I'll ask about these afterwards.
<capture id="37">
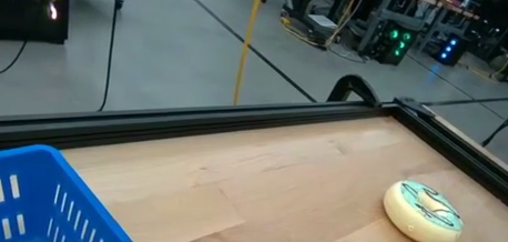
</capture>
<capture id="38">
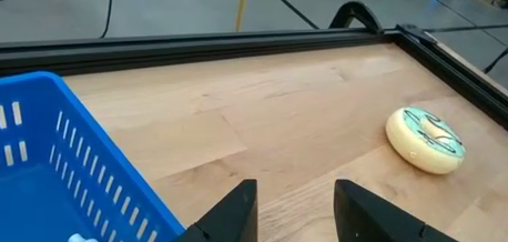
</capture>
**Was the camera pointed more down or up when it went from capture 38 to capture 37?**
up

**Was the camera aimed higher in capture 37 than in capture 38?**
yes

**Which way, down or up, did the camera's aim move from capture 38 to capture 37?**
up

